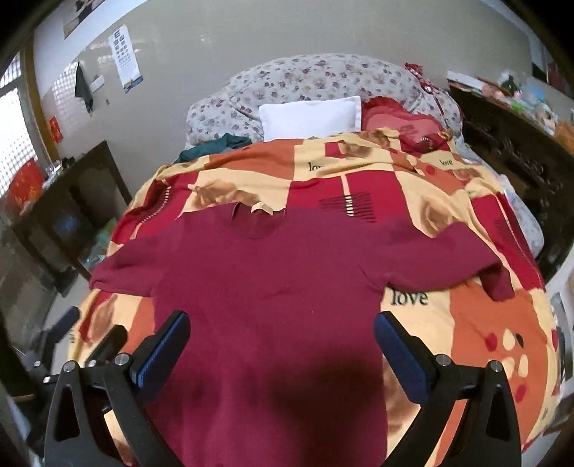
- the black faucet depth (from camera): no black faucet in this image
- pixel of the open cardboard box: not in view
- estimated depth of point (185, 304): 32.7 cm
